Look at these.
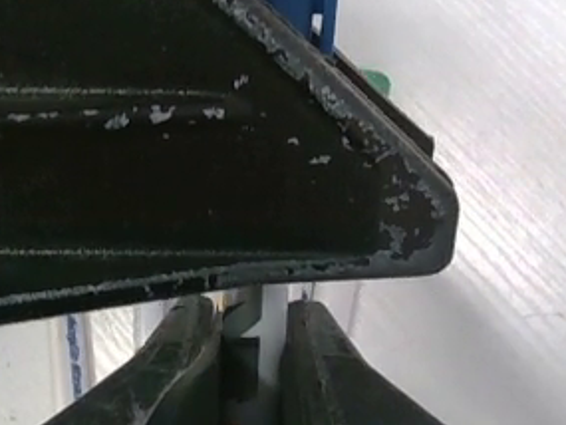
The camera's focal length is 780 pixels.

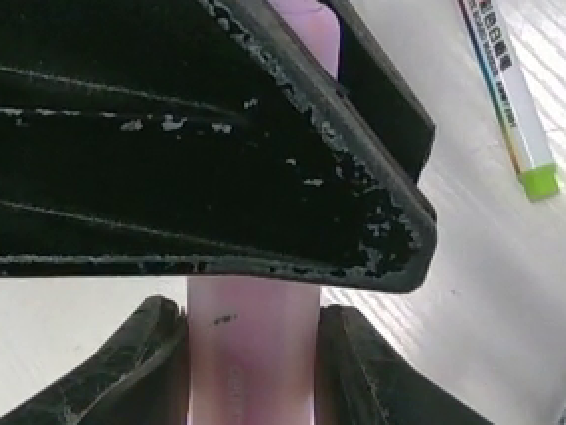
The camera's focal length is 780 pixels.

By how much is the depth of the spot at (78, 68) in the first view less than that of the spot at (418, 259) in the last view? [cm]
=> 2.5 centimeters
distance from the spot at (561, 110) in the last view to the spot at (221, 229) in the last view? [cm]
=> 14.4 centimeters
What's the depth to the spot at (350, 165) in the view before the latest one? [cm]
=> 9.9 centimeters
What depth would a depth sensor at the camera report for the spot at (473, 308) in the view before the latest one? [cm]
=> 24.7 centimeters
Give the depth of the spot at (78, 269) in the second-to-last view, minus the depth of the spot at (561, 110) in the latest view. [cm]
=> -12.7 centimeters
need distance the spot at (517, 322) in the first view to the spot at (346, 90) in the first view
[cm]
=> 17.0 centimeters
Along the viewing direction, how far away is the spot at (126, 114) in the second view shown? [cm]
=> 10.3 centimeters
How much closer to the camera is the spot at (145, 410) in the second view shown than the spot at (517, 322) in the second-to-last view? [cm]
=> 15.3 centimeters
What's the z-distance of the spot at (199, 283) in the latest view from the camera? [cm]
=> 13.3 centimeters
